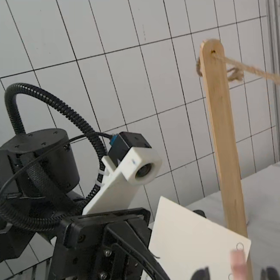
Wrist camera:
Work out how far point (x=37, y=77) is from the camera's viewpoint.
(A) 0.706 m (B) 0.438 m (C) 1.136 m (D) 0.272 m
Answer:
(A)
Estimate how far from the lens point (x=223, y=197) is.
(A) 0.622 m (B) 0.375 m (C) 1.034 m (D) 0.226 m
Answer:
(B)
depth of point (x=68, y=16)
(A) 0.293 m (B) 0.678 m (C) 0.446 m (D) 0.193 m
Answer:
(B)
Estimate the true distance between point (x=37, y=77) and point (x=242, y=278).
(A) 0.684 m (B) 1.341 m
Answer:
(A)
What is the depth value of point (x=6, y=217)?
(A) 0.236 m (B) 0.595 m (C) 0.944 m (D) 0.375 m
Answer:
(D)
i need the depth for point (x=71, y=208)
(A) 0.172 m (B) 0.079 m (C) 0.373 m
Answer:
(C)
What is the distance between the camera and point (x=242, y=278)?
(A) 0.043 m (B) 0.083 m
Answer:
(B)
